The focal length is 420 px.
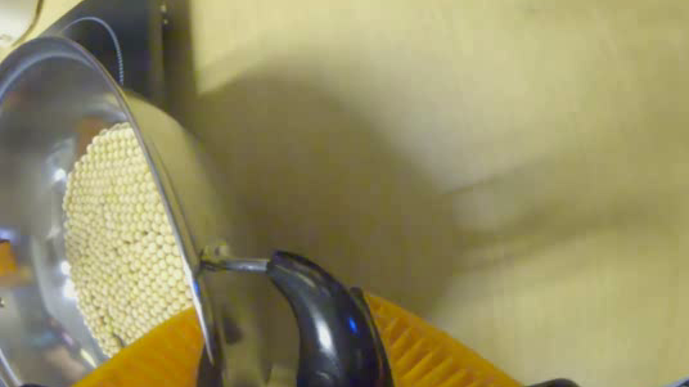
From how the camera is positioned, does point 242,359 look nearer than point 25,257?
Yes

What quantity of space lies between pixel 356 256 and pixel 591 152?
117 mm

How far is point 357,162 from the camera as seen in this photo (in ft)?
0.62

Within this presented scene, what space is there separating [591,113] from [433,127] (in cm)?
7.1

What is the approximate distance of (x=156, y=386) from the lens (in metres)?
0.08

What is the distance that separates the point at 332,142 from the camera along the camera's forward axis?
0.20 meters

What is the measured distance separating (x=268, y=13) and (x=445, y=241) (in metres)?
0.16

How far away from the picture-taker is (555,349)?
15.4 centimetres

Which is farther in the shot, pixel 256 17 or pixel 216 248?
pixel 256 17

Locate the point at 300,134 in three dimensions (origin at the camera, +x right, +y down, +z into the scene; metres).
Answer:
(-0.022, -0.033, 0.202)

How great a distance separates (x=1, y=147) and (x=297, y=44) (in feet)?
0.67

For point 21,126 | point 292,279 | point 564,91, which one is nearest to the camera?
point 292,279

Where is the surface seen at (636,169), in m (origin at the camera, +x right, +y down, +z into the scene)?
(0.122, -0.005, 0.140)

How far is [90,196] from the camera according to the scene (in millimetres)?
216

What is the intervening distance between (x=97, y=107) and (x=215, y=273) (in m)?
0.15

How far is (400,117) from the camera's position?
0.593ft

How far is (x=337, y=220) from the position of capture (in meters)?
0.20

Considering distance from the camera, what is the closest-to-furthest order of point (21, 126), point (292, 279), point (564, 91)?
point (292, 279)
point (564, 91)
point (21, 126)

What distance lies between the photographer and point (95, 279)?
8.46 inches

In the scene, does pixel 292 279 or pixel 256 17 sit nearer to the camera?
pixel 292 279

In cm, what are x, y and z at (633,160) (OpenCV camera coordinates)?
(12.1, -1.0, 14.1)

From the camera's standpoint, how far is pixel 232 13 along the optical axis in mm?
215

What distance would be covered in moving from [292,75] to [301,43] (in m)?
0.02
